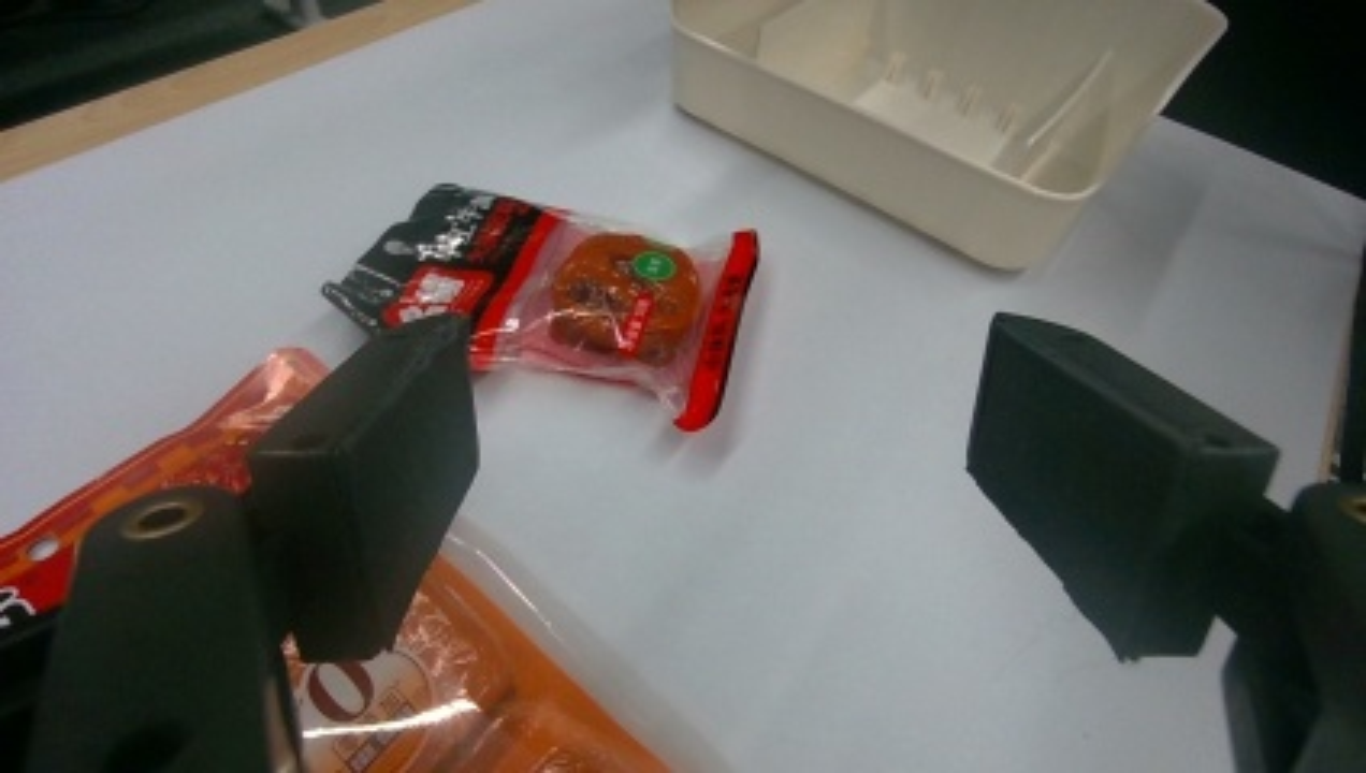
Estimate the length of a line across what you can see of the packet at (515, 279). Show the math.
Actual span ≈ 15.2 cm
Endpoints: (378, 244), (737, 336)
Apparent span = √((737 − 378)² + (336 − 244)²) = 371 px
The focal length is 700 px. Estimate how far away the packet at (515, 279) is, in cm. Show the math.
Depth = focal length × actual span ÷ apparent span = 700 × 15.2 ÷ 371 = 28.7 cm
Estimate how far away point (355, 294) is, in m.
0.26
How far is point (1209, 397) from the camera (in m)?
0.30
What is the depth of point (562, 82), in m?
0.40
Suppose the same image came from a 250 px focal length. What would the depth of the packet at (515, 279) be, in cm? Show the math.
Depth = focal length × actual span ÷ apparent span = 250 × 15.2 ÷ 371 = 10.2 cm
